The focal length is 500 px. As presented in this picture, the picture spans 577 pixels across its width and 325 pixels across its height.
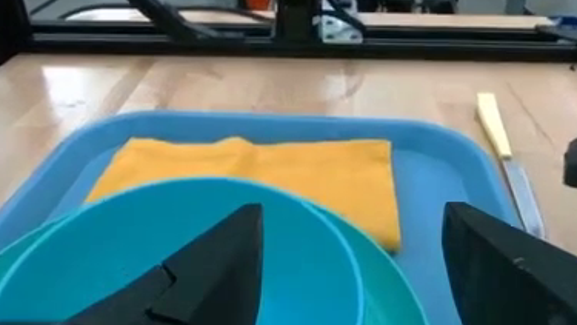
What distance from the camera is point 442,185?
39.5 centimetres

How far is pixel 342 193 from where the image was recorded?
1.217 feet

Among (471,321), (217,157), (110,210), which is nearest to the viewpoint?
(471,321)

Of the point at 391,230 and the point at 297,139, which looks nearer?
the point at 391,230

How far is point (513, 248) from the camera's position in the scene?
81mm

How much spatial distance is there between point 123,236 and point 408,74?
16.37 inches

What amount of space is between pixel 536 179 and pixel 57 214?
0.377 meters

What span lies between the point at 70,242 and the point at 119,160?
0.587 feet

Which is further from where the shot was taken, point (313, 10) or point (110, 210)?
point (313, 10)

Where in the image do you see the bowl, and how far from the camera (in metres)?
(130, 254), 0.256 metres

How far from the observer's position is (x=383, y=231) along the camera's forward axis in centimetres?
33.5

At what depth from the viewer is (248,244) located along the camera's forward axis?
0.285ft

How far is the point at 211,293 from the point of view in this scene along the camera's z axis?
0.068 meters

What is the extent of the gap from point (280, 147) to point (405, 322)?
203 millimetres

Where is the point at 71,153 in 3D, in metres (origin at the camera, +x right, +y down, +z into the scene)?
(-0.178, -0.008, 0.415)

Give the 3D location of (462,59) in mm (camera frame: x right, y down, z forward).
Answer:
(216, -128, 607)

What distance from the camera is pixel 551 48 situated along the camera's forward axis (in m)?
0.595

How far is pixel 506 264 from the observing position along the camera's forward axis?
0.256 feet
